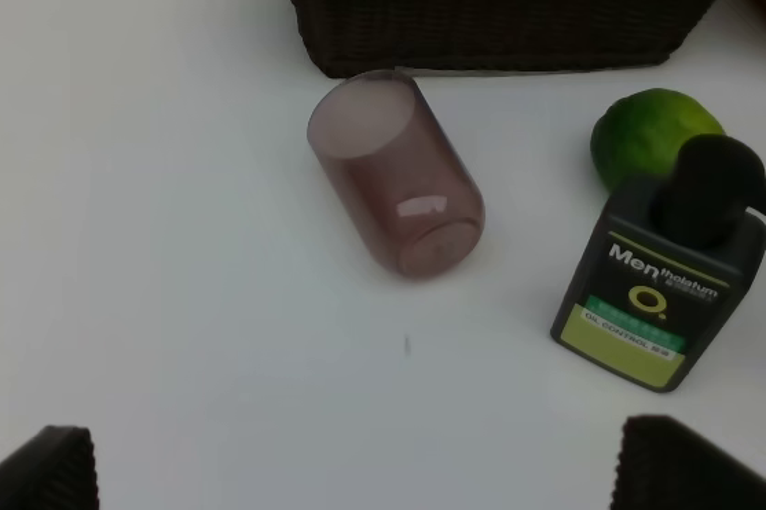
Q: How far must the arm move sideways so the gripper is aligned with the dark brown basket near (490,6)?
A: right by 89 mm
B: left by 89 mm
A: A
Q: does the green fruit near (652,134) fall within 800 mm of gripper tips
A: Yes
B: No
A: A
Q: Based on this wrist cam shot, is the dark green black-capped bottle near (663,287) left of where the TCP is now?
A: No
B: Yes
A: A
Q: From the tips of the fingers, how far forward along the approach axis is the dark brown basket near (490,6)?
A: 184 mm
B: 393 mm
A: B
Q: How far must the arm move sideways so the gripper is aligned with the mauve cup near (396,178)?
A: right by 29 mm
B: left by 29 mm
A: A
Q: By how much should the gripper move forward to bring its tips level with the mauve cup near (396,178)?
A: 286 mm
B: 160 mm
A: A
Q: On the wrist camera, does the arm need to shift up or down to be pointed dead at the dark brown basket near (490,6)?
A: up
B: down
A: A
